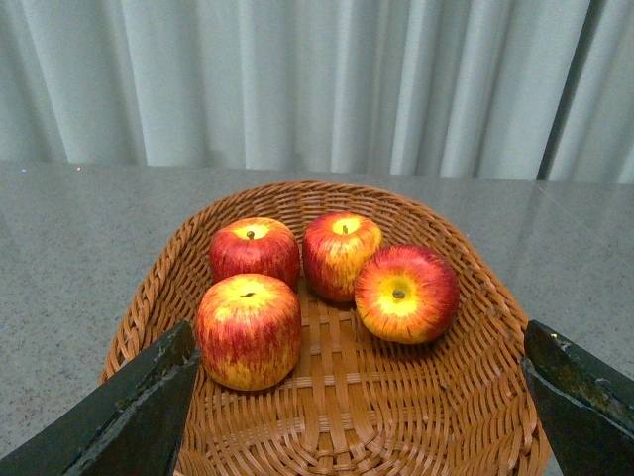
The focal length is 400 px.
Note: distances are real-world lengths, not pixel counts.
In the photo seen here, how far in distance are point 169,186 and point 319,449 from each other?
0.47 metres

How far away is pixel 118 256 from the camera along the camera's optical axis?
415mm

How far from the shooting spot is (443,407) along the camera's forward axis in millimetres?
248

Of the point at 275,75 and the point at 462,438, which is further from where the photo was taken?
the point at 275,75

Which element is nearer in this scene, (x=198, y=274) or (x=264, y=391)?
(x=264, y=391)

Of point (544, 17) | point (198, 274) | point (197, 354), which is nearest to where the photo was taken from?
point (197, 354)

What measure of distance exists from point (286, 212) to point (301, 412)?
0.731 feet

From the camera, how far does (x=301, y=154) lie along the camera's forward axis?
690mm

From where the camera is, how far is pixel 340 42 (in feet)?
1.85

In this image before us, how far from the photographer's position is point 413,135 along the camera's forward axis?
63.9cm

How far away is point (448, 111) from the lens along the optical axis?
25.03 inches

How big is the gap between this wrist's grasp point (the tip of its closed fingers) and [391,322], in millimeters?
165

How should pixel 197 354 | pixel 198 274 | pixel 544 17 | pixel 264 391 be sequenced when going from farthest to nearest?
pixel 544 17 → pixel 198 274 → pixel 264 391 → pixel 197 354

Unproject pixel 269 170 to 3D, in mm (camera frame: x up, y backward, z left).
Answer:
(124, -660, 78)

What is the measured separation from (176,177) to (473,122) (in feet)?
1.56

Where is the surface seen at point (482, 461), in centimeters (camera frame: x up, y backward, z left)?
(-10.6, -19.2, -8.1)

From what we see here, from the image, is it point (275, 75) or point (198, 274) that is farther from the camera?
point (275, 75)

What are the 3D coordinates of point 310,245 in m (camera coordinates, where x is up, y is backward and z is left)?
(-0.001, -0.322, 0.005)

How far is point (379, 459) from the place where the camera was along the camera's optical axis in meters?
0.22

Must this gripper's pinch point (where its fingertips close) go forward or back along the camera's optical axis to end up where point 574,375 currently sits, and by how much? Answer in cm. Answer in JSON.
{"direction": "back", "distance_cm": 2.3}

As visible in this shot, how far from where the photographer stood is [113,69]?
2.066ft

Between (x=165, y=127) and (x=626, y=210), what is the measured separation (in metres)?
0.70

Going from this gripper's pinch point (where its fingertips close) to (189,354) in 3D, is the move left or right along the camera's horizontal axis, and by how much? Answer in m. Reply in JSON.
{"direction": "left", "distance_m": 0.039}

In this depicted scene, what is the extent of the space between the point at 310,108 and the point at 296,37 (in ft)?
0.35

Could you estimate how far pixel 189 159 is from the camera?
66.7cm

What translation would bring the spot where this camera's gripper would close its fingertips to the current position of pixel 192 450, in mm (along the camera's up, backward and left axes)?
(-89, -109, 76)

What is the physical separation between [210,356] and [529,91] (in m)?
0.61
